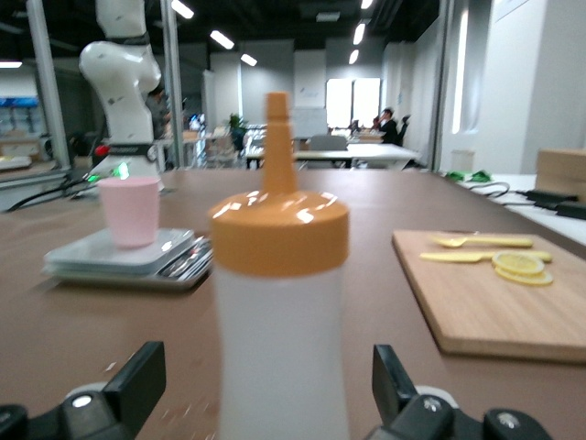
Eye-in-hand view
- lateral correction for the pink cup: Left.
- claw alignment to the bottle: Right: 6 mm, up: 60 mm.
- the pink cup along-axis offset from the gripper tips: 281 mm.
